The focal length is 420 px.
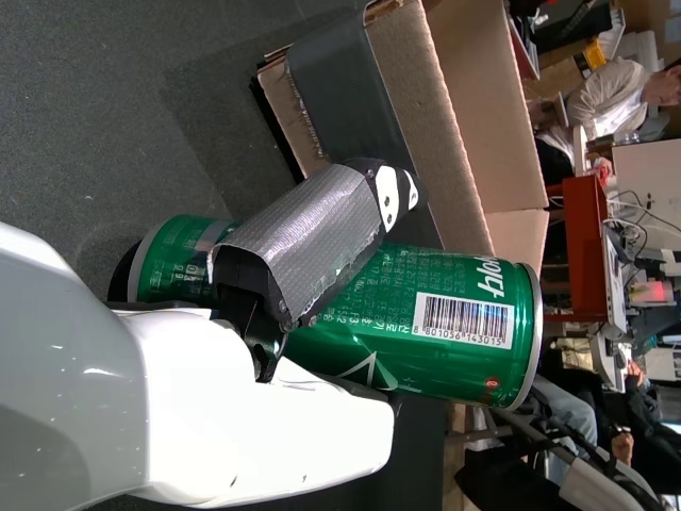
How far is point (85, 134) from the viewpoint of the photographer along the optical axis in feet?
0.503

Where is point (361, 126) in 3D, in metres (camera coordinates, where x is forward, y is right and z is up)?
(0.210, 0.009, 0.066)

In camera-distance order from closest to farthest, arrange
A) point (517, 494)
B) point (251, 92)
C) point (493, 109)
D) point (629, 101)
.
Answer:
1. point (251, 92)
2. point (493, 109)
3. point (517, 494)
4. point (629, 101)

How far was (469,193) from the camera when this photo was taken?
0.205 meters

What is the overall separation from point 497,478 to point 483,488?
51mm

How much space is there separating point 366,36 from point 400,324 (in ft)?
0.443

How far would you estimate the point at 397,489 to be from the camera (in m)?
0.293

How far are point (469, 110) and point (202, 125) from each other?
0.248 meters

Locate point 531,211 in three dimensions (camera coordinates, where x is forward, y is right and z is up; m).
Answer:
(0.387, 0.175, 0.043)

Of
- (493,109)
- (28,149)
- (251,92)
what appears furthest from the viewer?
(493,109)

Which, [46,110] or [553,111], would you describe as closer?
[46,110]

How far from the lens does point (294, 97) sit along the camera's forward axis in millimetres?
216

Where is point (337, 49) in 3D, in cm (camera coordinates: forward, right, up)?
(19.3, -0.3, 9.7)

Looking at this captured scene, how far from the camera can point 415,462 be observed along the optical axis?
318mm

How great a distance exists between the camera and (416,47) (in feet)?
0.584

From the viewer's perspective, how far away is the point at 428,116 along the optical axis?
19.2 centimetres

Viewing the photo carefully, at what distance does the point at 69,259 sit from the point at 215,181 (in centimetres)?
7.4

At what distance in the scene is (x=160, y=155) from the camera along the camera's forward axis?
0.177m

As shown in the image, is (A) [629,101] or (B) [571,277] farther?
(A) [629,101]

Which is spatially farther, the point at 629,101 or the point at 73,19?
the point at 629,101

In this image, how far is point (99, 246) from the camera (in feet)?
0.503

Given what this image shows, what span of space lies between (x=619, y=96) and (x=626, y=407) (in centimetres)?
160.6
